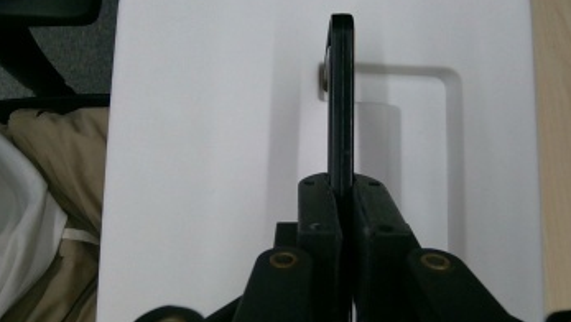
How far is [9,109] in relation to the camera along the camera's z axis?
1.801 ft

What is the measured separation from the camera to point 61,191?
440 mm

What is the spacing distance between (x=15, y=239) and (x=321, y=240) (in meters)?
0.43

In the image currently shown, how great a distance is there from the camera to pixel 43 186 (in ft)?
1.38

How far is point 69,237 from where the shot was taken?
16.63 inches

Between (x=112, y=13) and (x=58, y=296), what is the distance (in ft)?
3.23

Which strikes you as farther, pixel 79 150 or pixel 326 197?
pixel 79 150

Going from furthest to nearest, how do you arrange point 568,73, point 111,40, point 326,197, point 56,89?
point 111,40, point 56,89, point 568,73, point 326,197

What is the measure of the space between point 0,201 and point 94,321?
170 millimetres

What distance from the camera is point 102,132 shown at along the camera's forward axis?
18.03 inches

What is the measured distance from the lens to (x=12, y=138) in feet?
1.50

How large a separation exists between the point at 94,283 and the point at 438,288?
1.566 ft

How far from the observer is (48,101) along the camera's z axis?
1.850 ft

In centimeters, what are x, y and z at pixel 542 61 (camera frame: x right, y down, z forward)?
(28.3, -11.0, 38.2)

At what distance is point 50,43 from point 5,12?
2.880ft

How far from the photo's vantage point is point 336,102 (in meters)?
0.10

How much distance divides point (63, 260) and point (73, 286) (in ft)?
0.11

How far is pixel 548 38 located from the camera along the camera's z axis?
387mm

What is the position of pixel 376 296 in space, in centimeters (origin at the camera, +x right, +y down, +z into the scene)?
(2.0, 3.0, 7.6)

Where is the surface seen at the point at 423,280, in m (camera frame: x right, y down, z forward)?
(0.026, 0.022, 0.064)

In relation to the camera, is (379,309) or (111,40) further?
(111,40)

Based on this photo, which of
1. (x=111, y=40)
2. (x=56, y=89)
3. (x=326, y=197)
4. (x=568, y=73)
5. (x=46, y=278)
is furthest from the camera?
(x=111, y=40)

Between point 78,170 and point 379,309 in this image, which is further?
point 78,170
